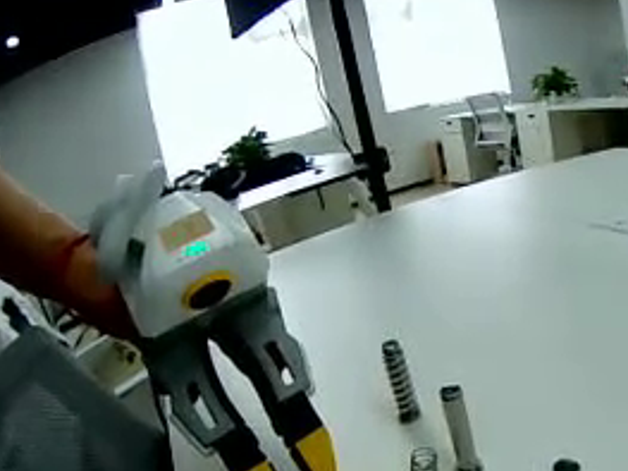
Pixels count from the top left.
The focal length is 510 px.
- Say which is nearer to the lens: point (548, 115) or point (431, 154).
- Point (548, 115).
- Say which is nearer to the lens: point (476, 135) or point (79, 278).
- Point (79, 278).
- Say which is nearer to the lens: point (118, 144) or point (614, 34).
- Point (118, 144).
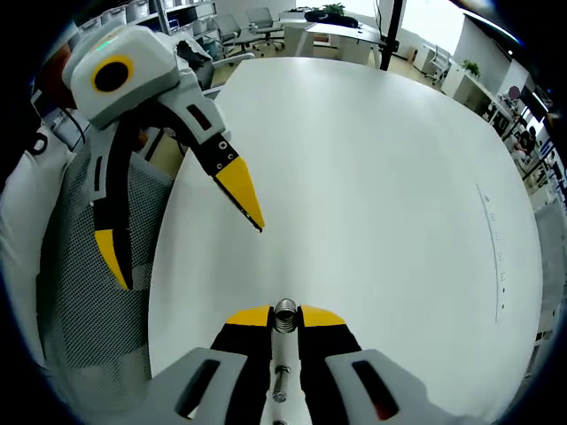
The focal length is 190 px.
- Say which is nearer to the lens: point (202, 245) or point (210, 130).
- Point (210, 130).
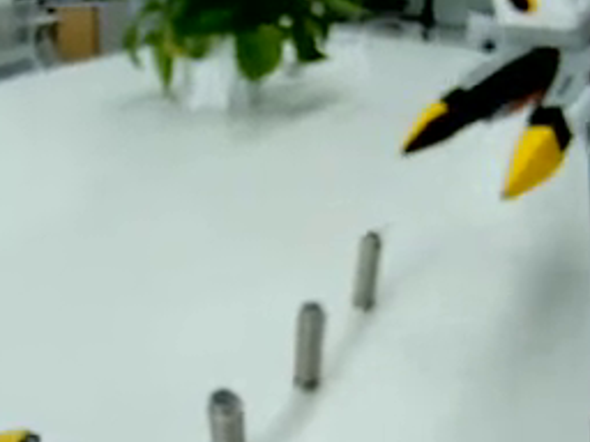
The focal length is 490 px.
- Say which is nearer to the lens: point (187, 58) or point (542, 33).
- Point (542, 33).
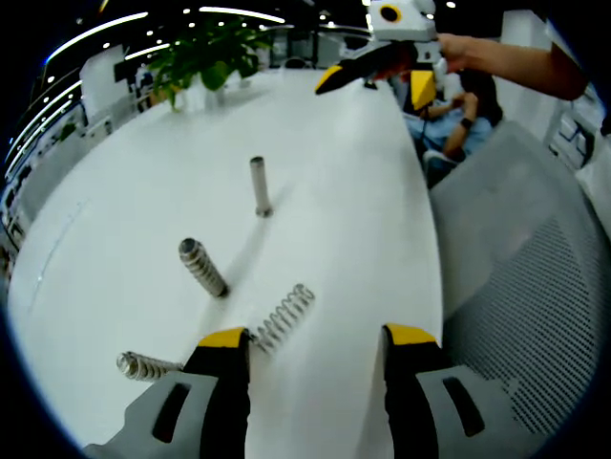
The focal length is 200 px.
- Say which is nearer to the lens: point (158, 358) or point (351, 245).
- Point (158, 358).
